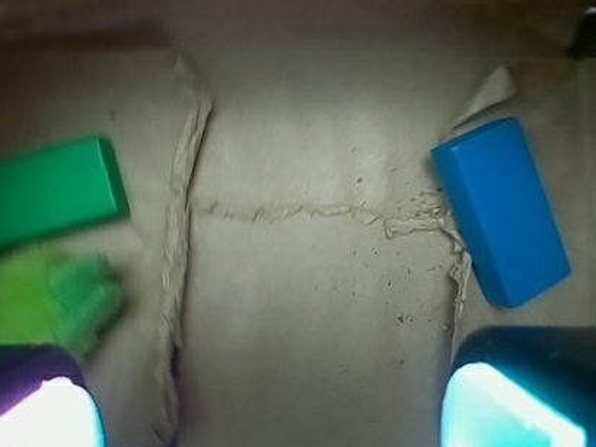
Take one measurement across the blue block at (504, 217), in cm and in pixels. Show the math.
Real span ~ 6.2 cm
Edges: (472, 130), (535, 298)
Span in the image = sqrt((535 - 472)**2 + (298 - 130)**2) = 179 px
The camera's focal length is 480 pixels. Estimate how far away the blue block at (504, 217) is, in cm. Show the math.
Depth = focal length * real span / span in the image = 480 * 6.2 / 179 = 16.6 cm
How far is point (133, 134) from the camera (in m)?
0.186
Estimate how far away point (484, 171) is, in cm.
16.4
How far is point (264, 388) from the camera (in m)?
0.181
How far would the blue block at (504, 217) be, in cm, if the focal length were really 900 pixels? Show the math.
Depth = focal length * real span / span in the image = 900 * 6.2 / 179 = 31.2 cm
